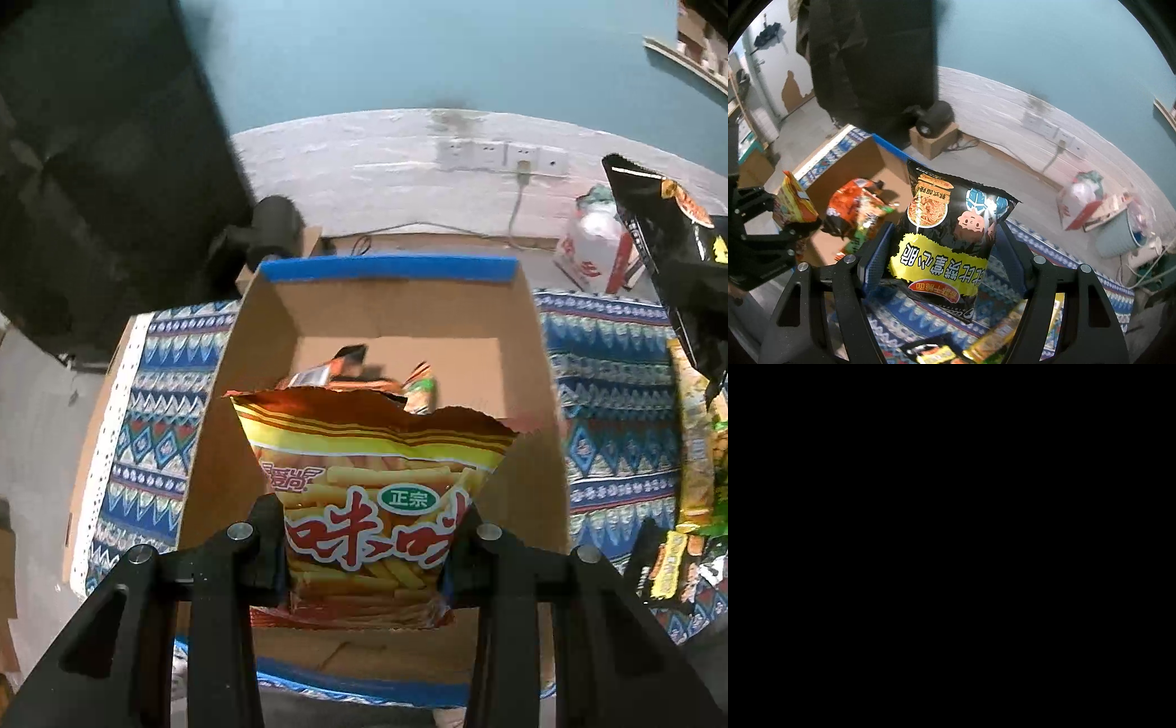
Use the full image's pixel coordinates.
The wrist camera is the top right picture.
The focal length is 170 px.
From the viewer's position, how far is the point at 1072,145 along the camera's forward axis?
2.055ft

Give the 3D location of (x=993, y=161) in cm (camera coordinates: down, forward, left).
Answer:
(-10.8, 94.1, -27.1)

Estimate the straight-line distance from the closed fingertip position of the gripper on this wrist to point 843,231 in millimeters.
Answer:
249

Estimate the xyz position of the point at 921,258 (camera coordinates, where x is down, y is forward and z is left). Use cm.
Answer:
(4.2, 8.8, 1.3)

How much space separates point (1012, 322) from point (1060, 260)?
166 mm

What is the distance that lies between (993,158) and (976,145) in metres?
0.13

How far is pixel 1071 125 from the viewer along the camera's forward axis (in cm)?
57.2

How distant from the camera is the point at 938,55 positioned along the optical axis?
73.0cm

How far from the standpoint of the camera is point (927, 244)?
0.09m

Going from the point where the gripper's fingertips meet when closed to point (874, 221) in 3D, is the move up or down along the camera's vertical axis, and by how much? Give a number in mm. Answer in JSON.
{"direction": "down", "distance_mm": 34}

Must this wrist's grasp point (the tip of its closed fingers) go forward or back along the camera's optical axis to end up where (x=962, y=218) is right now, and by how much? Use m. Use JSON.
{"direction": "back", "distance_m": 0.030}

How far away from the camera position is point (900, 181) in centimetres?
41.4

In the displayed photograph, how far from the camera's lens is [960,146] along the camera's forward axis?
1.01m

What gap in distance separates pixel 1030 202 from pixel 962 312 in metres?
0.83

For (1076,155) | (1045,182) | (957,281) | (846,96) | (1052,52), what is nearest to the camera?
(957,281)

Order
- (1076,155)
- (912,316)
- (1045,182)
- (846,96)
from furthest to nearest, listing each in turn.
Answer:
1. (1045,182)
2. (1076,155)
3. (846,96)
4. (912,316)

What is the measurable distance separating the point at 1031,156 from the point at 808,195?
935 mm

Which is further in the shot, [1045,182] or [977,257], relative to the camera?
[1045,182]

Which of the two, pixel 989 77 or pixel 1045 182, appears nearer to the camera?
pixel 989 77

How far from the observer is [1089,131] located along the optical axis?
524mm

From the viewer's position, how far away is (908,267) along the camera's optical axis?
0.282 feet

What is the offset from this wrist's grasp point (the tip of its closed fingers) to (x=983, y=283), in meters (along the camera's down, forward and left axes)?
(0.154, 0.149, -0.071)

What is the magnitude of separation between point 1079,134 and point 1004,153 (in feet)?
1.48

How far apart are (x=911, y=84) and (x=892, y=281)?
846mm

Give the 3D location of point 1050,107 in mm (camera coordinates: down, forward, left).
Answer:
(-315, 591, -453)

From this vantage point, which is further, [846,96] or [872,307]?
[846,96]

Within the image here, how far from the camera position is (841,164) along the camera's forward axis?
1.068ft
